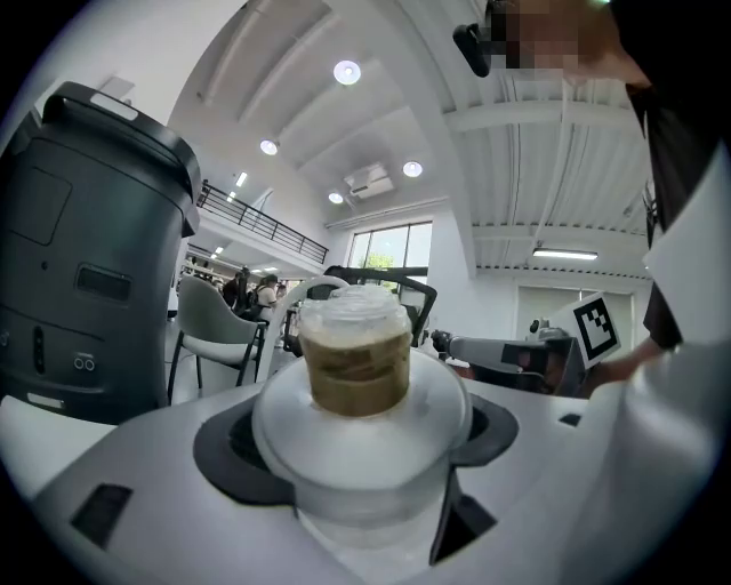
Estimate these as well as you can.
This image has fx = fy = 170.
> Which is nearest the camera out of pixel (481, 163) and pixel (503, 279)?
Pixel (481, 163).
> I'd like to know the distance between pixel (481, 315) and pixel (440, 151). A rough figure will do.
3.9 meters.
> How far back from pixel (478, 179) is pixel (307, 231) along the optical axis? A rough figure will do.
5.0 meters.
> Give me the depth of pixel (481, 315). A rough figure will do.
3.8 meters.
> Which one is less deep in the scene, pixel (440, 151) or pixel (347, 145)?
Pixel (440, 151).
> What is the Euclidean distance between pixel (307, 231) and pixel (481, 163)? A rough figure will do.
6.4 meters.
